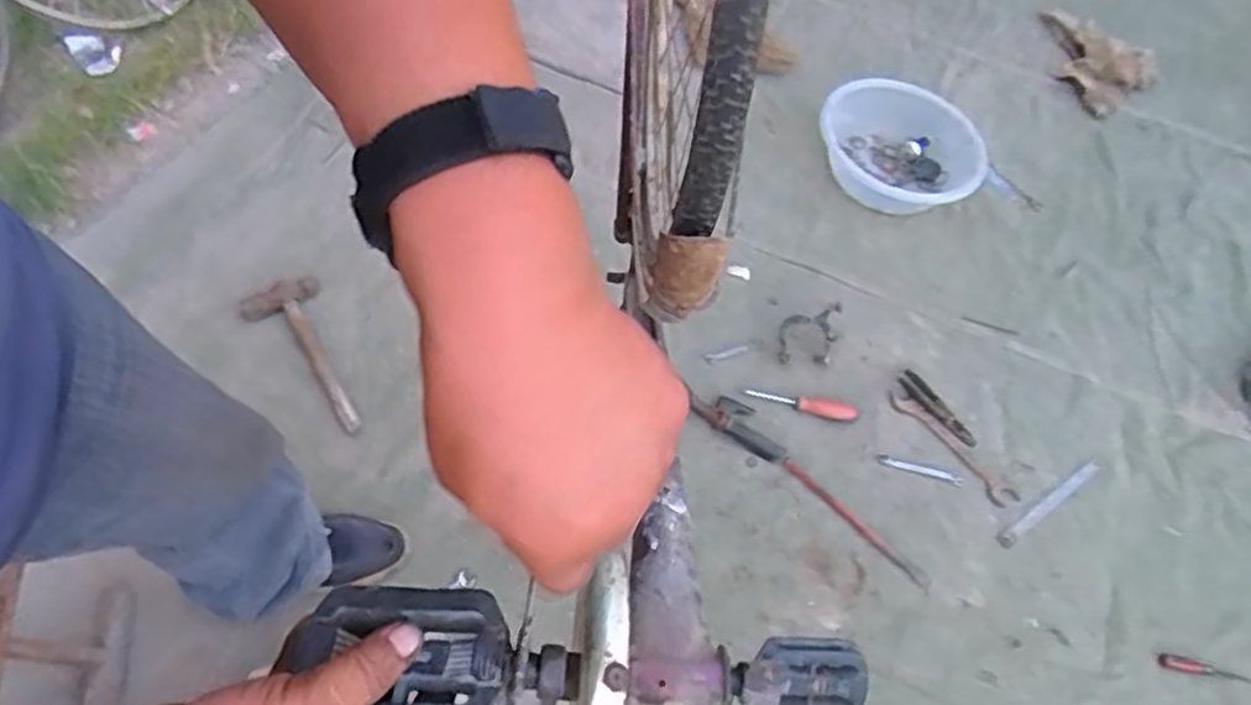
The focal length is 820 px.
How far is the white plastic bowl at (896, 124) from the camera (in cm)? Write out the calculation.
Edges: (824, 146), (986, 146)
Physical size across the view ≈ 32.2 cm
Size in pixels = 986 - 824 = 162 px
Distance from the camera = focal length · physical size / size in pixels = 820 · 32.2 / 162 = 163.0 cm
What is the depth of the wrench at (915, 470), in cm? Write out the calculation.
Edges: (875, 457), (962, 480)
Physical size across the view ≈ 14.3 cm
Size in pixels = √((962 - 875)² + (480 - 457)²) = 90 px
Distance from the camera = focal length · physical size / size in pixels = 820 · 14.3 / 90 = 130.3 cm
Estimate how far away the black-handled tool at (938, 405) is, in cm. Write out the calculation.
Edges: (901, 372), (972, 447)
Physical size across the view ≈ 17.1 cm
Size in pixels = √((972 - 901)² + (447 - 372)²) = 103 px
Distance from the camera = focal length · physical size / size in pixels = 820 · 17.1 / 103 = 136.1 cm
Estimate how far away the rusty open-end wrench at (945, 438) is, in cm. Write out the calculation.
Edges: (888, 394), (1012, 501)
Physical size across the view ≈ 26.8 cm
Size in pixels = √((1012 - 888)² + (501 - 394)²) = 164 px
Distance from the camera = focal length · physical size / size in pixels = 820 · 26.8 / 164 = 134.0 cm
